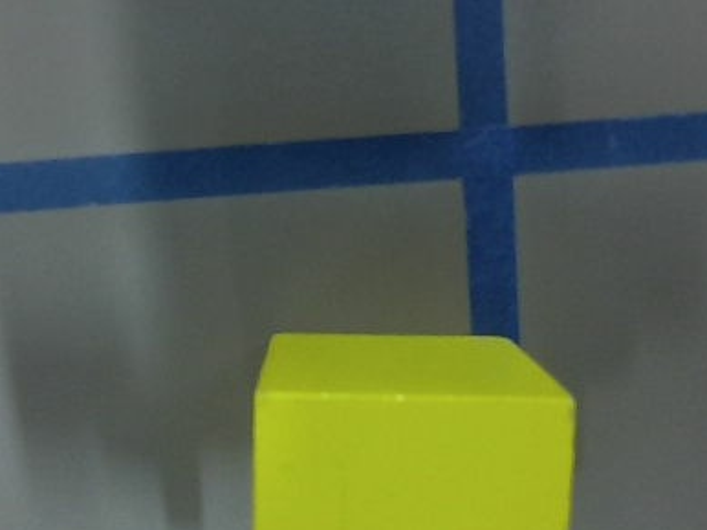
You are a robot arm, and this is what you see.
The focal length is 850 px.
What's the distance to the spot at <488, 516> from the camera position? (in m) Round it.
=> 0.13 metres
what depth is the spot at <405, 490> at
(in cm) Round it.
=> 13 centimetres
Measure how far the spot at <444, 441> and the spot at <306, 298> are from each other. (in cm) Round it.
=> 6 centimetres
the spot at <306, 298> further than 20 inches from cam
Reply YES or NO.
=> NO
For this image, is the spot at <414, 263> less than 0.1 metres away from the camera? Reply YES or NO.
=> NO
